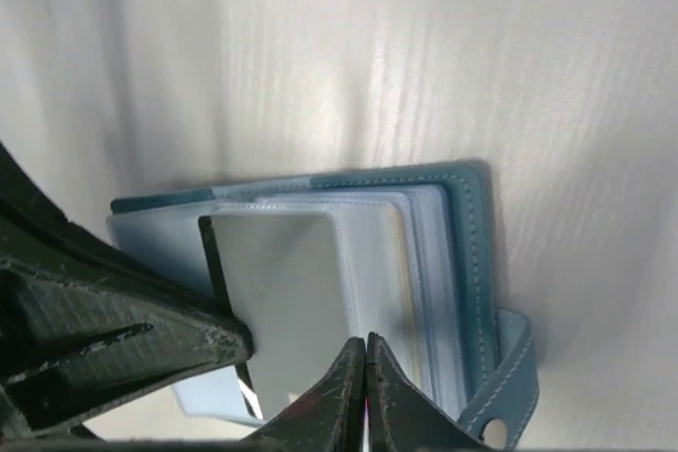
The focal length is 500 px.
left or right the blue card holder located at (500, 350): Right.
